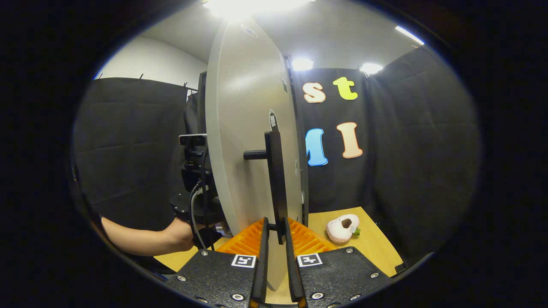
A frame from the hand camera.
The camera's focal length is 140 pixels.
[INFO] distance from camera to the wooden tabletop at (364, 248): 40.2 centimetres.
[INFO] point (363, 104) depth (from camera): 79.1 centimetres.
[INFO] depth reading for the pale plush toy at (341, 226): 51.7 centimetres.
[INFO] Euclidean the wooden tabletop at (364, 248)–the pale plush toy at (341, 226): 17.0 centimetres.
[INFO] distance between point (255, 236) and point (326, 137): 98.9 centimetres.
[INFO] closest between point (370, 147) and point (255, 236): Point (255, 236).
[INFO] point (209, 94) distance to camera: 8.8 centimetres.
